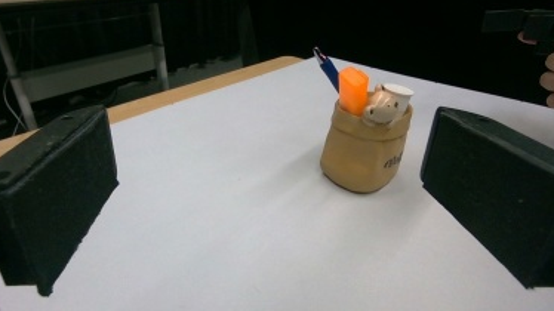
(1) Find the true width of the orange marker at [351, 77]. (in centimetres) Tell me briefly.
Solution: My estimate is 2.2 cm.
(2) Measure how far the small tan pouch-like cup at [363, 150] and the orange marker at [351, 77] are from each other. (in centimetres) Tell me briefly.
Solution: My estimate is 6.9 cm.
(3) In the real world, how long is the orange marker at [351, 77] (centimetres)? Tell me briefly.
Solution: Around 4.1 cm, longest side.
